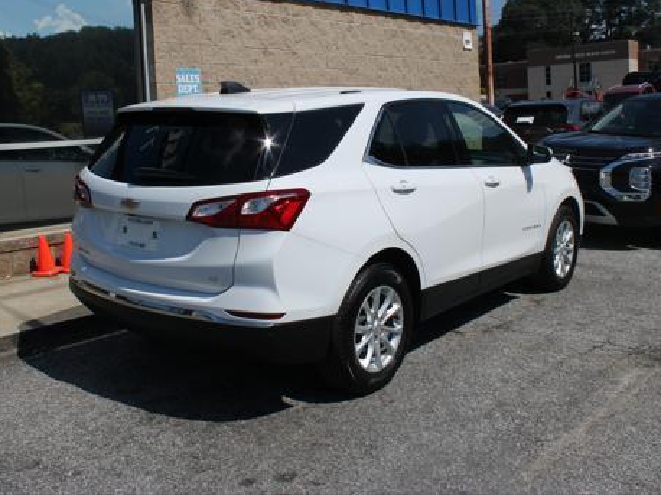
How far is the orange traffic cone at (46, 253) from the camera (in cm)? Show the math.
Edge pixels: (43, 234), (35, 277)
Actual size ~ 41.4 cm
Size in pixels = sqrt((43 - 35)**2 + (277 - 234)**2) = 44 px
Focal length ~ 760 px
Depth = focal length * actual size / size in pixels = 760 * 41.4 / 44 = 715.1 cm
